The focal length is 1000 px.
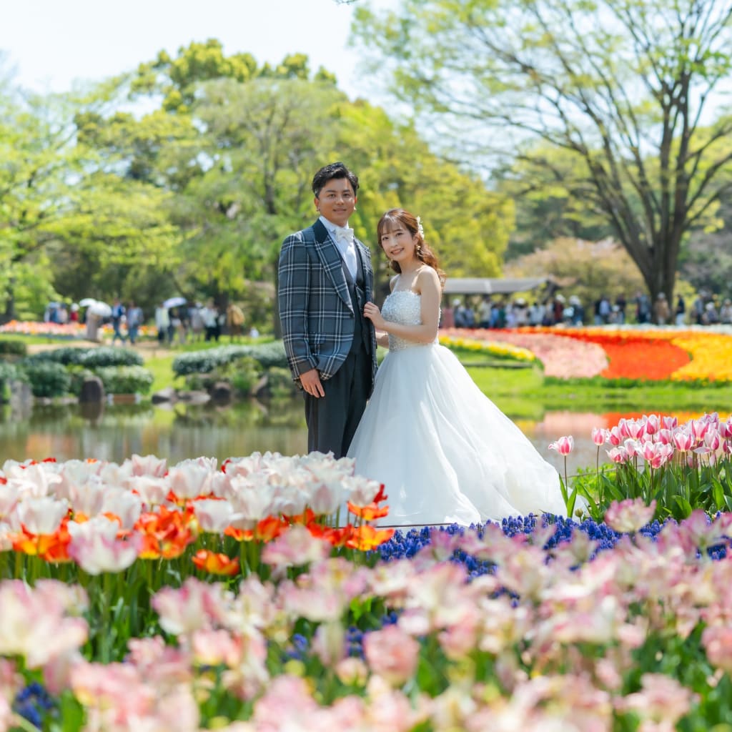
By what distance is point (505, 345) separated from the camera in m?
20.8

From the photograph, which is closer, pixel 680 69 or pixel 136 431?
pixel 136 431

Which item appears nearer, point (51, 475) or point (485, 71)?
point (51, 475)

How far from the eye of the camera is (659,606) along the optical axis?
2637 millimetres

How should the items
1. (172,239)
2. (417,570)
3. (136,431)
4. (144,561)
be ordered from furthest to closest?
1. (172,239)
2. (136,431)
3. (144,561)
4. (417,570)

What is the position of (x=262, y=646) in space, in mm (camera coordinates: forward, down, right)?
(2004, 560, -206)

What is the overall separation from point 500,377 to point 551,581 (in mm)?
15712

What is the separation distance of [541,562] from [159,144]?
42.3 metres

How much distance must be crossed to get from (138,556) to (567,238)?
1814 inches

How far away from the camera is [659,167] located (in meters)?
28.6

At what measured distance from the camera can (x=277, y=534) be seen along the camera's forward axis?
2.95 m

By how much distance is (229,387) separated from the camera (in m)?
19.3

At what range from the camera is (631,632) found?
1.96 meters

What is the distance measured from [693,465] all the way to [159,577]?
322 cm

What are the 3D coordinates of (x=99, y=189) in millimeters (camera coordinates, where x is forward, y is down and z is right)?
(23375, -4099, -6211)

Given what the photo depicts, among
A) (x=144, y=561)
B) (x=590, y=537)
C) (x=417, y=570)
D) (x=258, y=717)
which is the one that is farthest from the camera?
(x=590, y=537)

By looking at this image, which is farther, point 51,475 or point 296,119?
point 296,119

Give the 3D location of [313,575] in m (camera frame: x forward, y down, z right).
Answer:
(2.27, 0.47, -0.12)

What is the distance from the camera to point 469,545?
2.43 meters

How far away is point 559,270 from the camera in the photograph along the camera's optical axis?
45.4 m

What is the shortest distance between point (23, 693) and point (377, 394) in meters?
3.42

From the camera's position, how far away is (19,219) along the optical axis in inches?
878

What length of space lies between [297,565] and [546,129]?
23660mm
